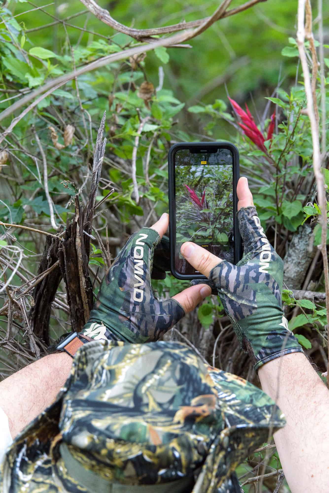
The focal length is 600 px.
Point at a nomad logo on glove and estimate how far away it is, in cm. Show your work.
Position in the image: (139, 268)
Edge pixels: (137, 300), (141, 232)
Size in pixels = sqrt((141 - 137)**2 + (300 - 232)**2) = 68 px
Physical size ~ 7.8 cm
Distance from the camera = focal length * physical size / size in pixels = 600 * 7.8 / 68 = 68.8 cm
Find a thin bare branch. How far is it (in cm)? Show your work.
Position in the image: (45, 182)
Edge pixels: (35, 130), (54, 229)
Size in pixels = sqrt((54 - 35)**2 + (229 - 130)**2) = 101 px
Physical size ~ 14.0 cm
Distance from the camera = focal length * physical size / size in pixels = 600 * 14.0 / 101 = 83.2 cm
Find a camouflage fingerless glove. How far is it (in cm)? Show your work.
Position in the image: (256, 293)
Edge pixels: (240, 209), (266, 361)
Size in pixels = sqrt((266 - 240)**2 + (361 - 209)**2) = 154 px
Physical size ~ 17.3 cm
Distance from the camera = focal length * physical size / size in pixels = 600 * 17.3 / 154 = 67.4 cm
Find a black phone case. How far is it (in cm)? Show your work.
Position in the image: (174, 200)
Edge pixels: (195, 278), (205, 142)
Size in pixels = sqrt((205 - 195)**2 + (278 - 142)**2) = 136 px
Physical size ~ 16.7 cm
Distance from the camera = focal length * physical size / size in pixels = 600 * 16.7 / 136 = 73.7 cm
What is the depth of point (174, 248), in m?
0.739
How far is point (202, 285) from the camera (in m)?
0.718
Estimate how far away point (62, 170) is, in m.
0.973
